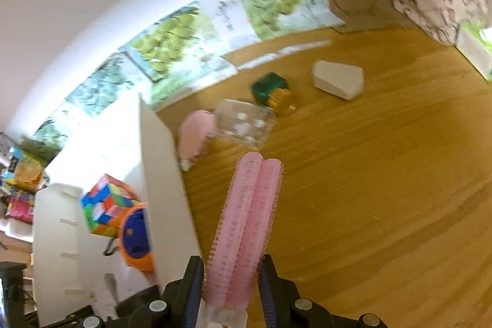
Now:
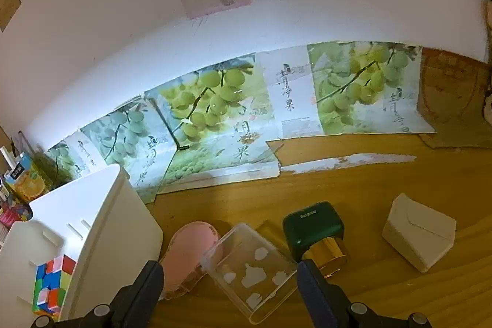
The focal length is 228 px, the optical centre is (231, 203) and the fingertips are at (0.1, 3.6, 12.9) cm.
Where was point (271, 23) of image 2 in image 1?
out of view
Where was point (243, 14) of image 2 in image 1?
out of view
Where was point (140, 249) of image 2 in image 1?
[163, 143]
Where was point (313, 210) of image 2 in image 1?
[266, 78]
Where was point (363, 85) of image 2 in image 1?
[281, 2]
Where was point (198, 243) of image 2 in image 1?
[200, 121]
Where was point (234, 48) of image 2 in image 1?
out of view
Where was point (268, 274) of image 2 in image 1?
[251, 124]
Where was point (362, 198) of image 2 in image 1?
[296, 69]
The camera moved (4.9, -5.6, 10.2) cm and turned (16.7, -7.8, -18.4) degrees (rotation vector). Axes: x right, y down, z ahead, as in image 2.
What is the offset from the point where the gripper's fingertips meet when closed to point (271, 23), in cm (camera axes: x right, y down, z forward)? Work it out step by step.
Match in image 1: out of view, so can't triangulate
Depth ≈ 19.1 cm
Right of the camera ≈ 4.4 cm
Down from the camera ≈ -20.1 cm
From the fingertips = (right, down, depth) - fingertips = (4.4, -20.1, 19.1) - (0.1, 3.6, 12.9) = (4.3, -23.7, 6.2) cm
Is that point where the fingertips would close? no
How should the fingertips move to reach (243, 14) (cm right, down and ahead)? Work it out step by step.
Match in image 1: out of view, so can't triangulate
Depth ≈ 18.6 cm
Right of the camera ≈ 1.3 cm
Down from the camera ≈ -20.9 cm
From the fingertips = (right, down, depth) - fingertips = (1.3, -20.9, 18.6) - (0.1, 3.6, 12.9) = (1.2, -24.5, 5.7) cm
Is that point where the fingertips would close? no
